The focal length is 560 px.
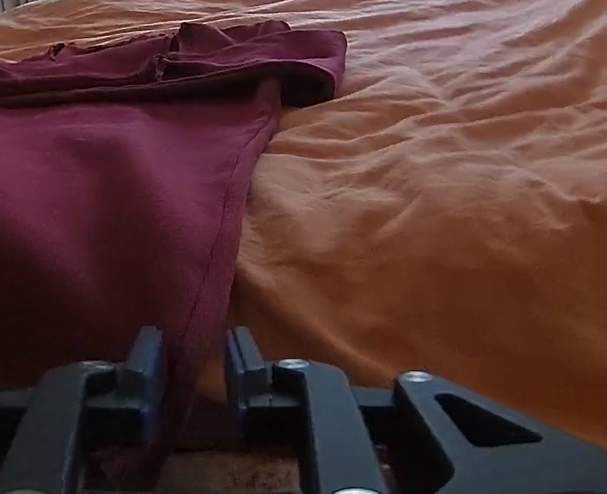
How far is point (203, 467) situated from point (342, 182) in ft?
0.492

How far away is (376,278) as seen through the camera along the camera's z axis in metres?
0.215

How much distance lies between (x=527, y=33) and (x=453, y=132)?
1.047 feet

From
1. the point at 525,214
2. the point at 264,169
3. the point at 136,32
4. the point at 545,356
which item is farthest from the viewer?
the point at 136,32

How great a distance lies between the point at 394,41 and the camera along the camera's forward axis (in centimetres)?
59.9

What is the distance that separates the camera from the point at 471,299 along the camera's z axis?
8.20 inches

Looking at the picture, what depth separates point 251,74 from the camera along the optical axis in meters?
0.399

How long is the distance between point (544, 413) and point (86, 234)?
194 millimetres

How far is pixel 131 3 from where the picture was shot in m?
0.776

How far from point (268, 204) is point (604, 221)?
15.0 cm

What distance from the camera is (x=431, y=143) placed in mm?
304

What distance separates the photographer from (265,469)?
0.180 m

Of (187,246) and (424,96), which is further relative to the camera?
(424,96)

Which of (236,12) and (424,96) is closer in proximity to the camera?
(424,96)

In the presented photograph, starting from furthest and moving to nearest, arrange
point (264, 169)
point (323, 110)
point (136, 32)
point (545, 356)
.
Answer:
point (136, 32) > point (323, 110) > point (264, 169) > point (545, 356)

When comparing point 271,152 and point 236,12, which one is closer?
point 271,152

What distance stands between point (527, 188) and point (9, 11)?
0.905 meters

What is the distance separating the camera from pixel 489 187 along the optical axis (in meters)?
0.245

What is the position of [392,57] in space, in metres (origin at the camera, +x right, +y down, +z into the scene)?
(0.090, -0.179, 0.520)

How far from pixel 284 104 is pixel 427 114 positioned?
0.345 ft

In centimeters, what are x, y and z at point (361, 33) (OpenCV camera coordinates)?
(7.5, -24.7, 63.1)

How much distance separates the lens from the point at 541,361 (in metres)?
0.199

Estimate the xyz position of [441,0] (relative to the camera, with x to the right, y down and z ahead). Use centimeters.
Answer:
(23.9, -38.9, 83.7)
